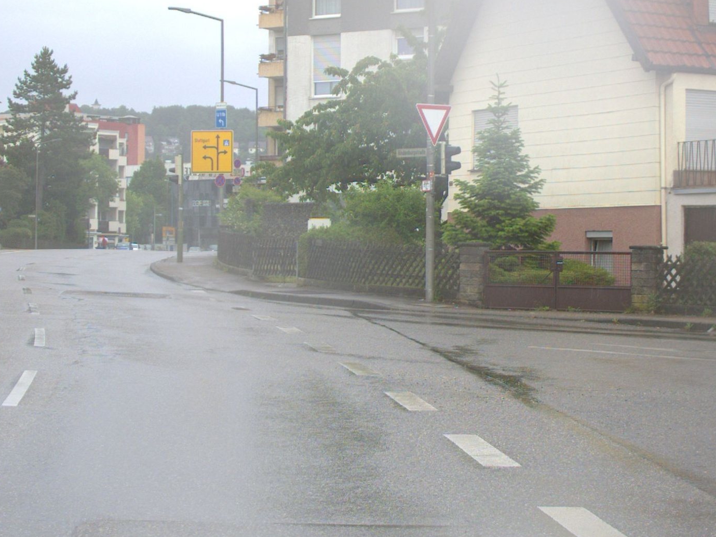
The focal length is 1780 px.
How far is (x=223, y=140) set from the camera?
204 ft

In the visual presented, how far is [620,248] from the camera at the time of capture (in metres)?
34.6

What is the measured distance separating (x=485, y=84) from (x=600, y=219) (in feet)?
16.8

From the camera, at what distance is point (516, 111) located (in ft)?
107

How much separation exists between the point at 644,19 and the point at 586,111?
107 inches

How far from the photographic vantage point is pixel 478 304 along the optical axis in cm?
3115

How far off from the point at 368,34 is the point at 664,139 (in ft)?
104

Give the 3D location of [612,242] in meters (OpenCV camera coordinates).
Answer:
(4.95, -0.50, 34.76)

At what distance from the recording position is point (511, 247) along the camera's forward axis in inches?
1259

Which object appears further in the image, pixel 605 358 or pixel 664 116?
pixel 664 116

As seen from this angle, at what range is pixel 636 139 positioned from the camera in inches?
1327

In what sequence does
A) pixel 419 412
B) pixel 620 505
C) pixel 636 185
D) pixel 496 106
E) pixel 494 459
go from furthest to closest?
pixel 496 106 > pixel 636 185 > pixel 419 412 > pixel 494 459 > pixel 620 505

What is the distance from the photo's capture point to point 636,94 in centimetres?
3368

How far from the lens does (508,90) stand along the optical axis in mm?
37557

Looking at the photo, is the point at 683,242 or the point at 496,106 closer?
the point at 683,242

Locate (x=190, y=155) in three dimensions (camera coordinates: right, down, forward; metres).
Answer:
(-4.77, -3.19, 50.58)

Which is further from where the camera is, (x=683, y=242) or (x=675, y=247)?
(x=683, y=242)

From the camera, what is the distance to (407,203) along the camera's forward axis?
3634 centimetres

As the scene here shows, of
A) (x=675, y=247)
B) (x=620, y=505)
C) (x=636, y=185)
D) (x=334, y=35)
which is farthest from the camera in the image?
(x=334, y=35)

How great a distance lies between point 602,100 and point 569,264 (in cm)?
569

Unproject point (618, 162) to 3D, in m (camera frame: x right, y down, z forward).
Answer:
(4.99, -2.02, 34.13)

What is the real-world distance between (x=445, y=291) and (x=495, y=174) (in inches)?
266

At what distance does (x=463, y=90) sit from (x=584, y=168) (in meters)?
4.64
